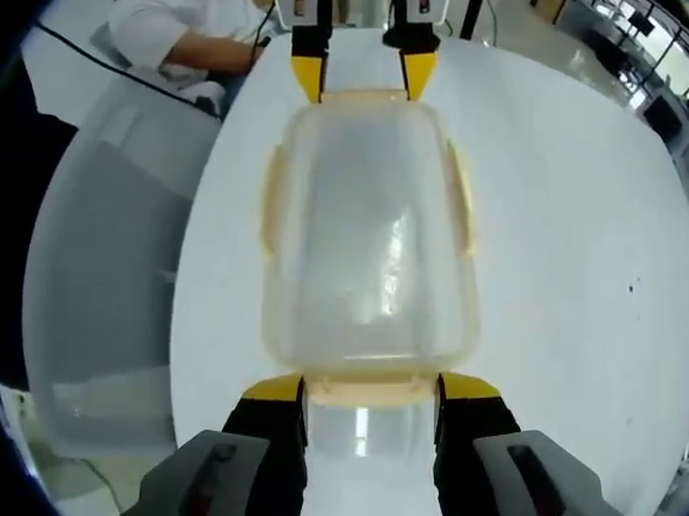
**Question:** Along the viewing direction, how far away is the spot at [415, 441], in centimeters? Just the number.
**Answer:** 19.2

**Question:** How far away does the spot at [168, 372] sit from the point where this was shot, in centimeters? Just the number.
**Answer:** 24.6

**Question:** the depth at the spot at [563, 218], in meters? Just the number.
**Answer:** 0.234

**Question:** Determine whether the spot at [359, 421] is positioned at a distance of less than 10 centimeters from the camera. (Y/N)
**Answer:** N.

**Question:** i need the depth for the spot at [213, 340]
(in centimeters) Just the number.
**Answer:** 23.2

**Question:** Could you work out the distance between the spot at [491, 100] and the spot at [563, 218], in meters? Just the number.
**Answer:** 0.204

